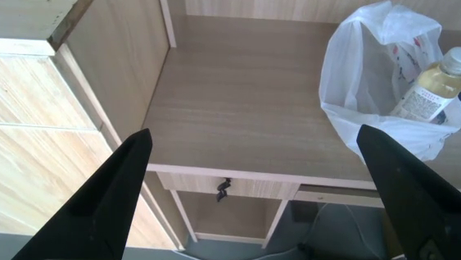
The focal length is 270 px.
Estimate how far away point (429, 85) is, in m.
0.417
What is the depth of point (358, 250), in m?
1.061
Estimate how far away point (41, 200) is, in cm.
67.2
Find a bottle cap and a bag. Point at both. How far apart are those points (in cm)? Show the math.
Bottle cap: pixel (460, 59), depth ~ 38.1 cm
Bag: pixel (384, 47), depth ~ 57.0 cm
Gap across the image ~ 8.5 cm
Depth gap = 57.0 - 38.1 = 18.9 cm
Total distance = sqrt(gap across the image**2 + depth gap**2) = sqrt(8.5**2 + 18.9**2) = 20.7 cm
